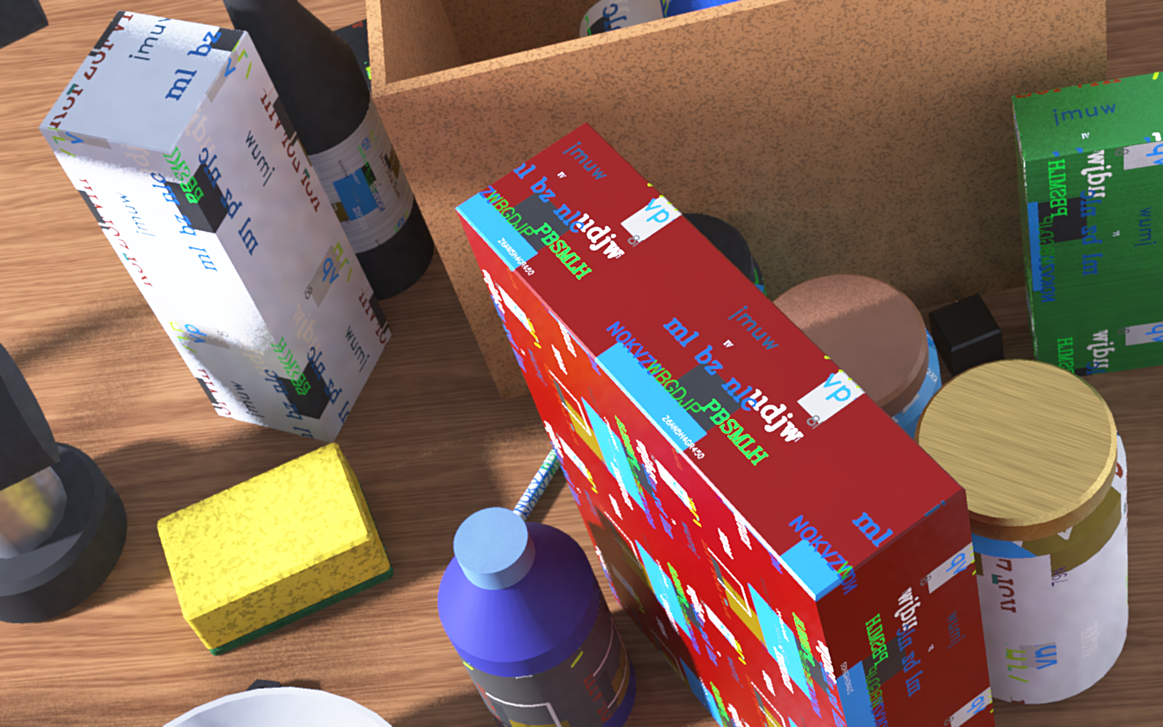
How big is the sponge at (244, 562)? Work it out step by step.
Real size ≈ 9.5 cm
Opposite edges: (177, 592), (369, 507)
Size in the image = √((369 − 177)² + (592 − 507)²) = 210 px
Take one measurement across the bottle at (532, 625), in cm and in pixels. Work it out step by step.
Real size ≈ 6.4 cm
Opposite edges: (459, 656), (604, 596)
Size in the image = √((604 − 459)² + (656 − 596)²) = 157 px
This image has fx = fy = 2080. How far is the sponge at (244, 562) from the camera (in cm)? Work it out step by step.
Distance = focal length × real size ÷ size in the image = 2080 × 9.5 ÷ 210 = 94.1 cm
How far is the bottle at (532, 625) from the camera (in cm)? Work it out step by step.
Distance = focal length × real size ÷ size in the image = 2080 × 6.4 ÷ 157 = 84.8 cm
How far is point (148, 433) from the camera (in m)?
1.061
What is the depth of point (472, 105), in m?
0.861
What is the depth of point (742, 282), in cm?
67.7
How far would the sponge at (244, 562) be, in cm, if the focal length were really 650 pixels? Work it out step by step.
Distance = focal length × real size ÷ size in the image = 650 × 9.5 ÷ 210 = 29.4 cm
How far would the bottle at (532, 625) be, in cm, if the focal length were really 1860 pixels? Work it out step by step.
Distance = focal length × real size ÷ size in the image = 1860 × 6.4 ÷ 157 = 75.8 cm
